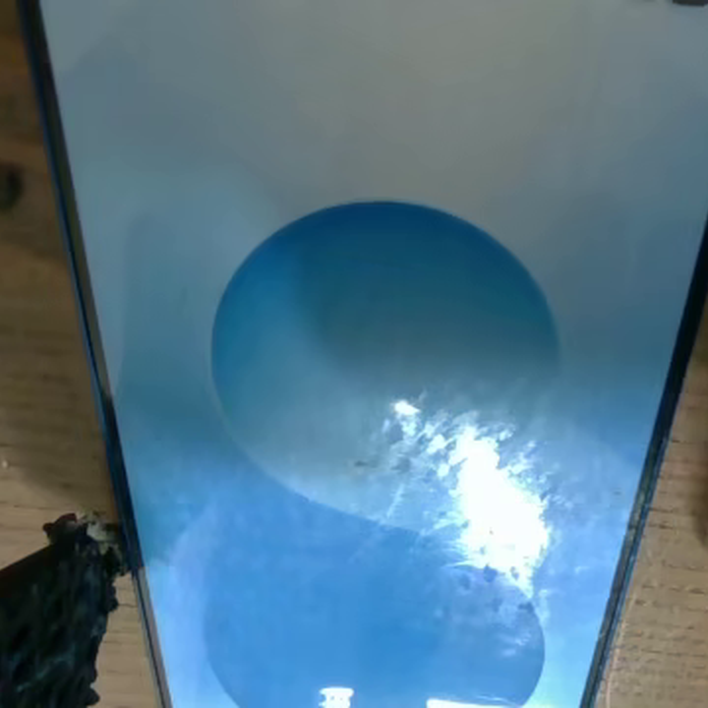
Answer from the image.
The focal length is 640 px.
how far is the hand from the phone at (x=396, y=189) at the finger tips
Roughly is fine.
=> 0.06 m away.
